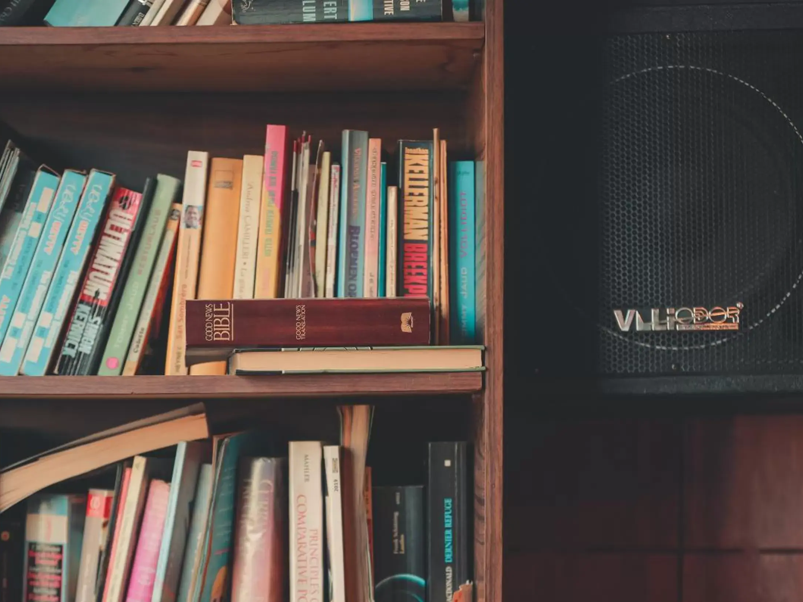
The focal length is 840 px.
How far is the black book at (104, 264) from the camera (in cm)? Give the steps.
Edges: (147, 177), (82, 375)
True size ~ 25.7 cm
Apparent size = sqrt((147 - 82)**2 + (375 - 177)**2) = 208 px
Distance = focal length * true size / apparent size = 840 * 25.7 / 208 = 103.8 cm
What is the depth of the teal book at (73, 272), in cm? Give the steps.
Edges: (104, 172), (31, 376)
True size ~ 26.5 cm
Apparent size = sqrt((104 - 31)**2 + (376 - 172)**2) = 217 px
Distance = focal length * true size / apparent size = 840 * 26.5 / 217 = 102.6 cm
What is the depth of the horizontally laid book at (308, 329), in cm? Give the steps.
Edges: (185, 332), (431, 329)
True size ~ 27.9 cm
Apparent size = sqrt((431 - 185)**2 + (332 - 329)**2) = 246 px
Distance = focal length * true size / apparent size = 840 * 27.9 / 246 = 95.3 cm
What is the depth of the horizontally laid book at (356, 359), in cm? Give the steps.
Edges: (230, 363), (484, 358)
True size ~ 28.5 cm
Apparent size = sqrt((484 - 230)**2 + (363 - 358)**2) = 254 px
Distance = focal length * true size / apparent size = 840 * 28.5 / 254 = 94.3 cm
